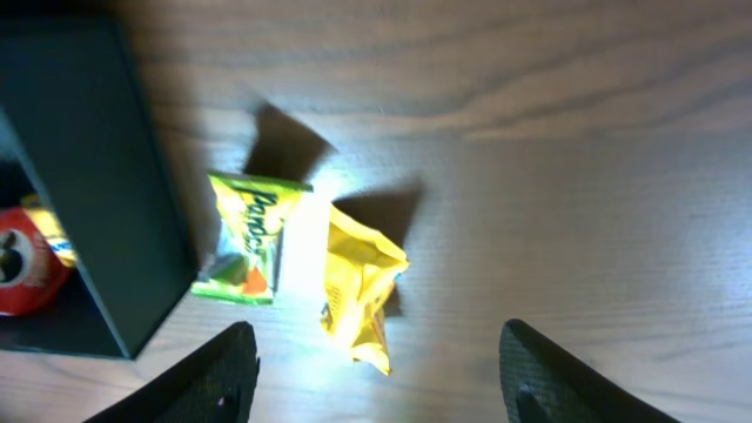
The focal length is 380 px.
Say how far the tool tip is from the Apollo packet @ (256, 199).
[A] 23.8 inches
[B] 5.5 inches
[C] 11.4 inches
[D] 2.6 inches
Answer: B
Say how far the tool tip is from the yellow packet @ (367, 260).
[A] 8.1 inches
[B] 3.5 inches
[C] 5.3 inches
Answer: C
